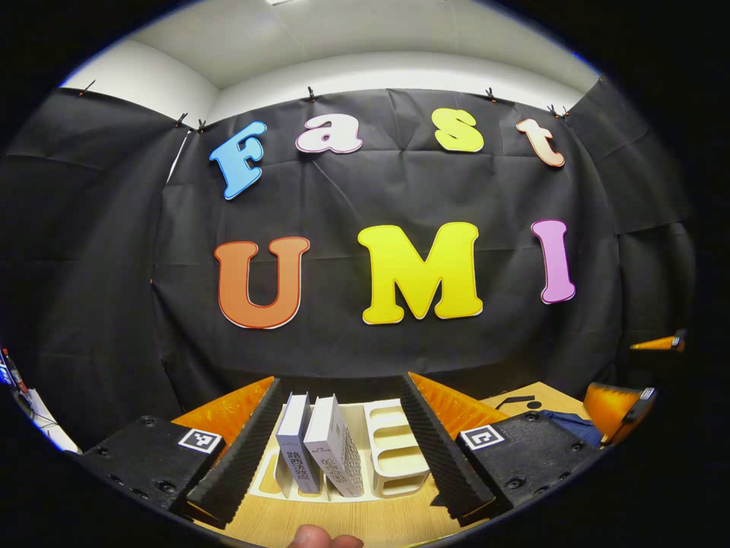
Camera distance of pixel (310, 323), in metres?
0.584
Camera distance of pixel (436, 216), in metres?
0.620
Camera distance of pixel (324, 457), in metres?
0.205
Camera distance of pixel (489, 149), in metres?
0.646
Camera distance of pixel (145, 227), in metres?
0.507
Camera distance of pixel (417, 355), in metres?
0.589
